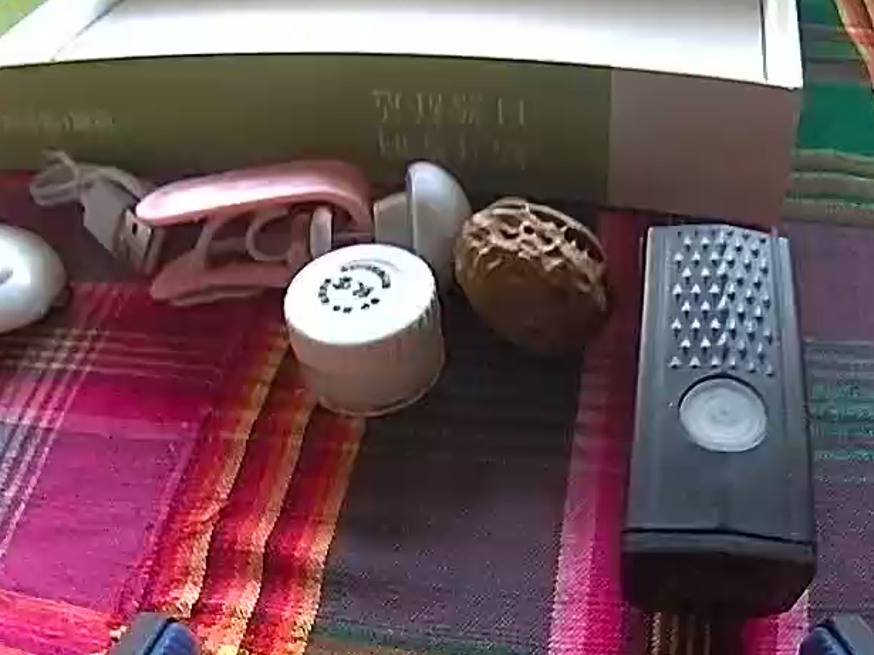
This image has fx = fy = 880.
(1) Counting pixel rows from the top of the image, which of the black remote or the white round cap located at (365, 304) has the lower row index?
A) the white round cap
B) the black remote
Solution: A
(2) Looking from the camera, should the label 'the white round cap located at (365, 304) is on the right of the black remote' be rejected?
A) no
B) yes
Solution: B
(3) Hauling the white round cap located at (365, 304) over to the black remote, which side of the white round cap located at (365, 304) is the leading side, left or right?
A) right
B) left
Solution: A
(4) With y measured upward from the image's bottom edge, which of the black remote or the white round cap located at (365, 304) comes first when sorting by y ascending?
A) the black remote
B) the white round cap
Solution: A
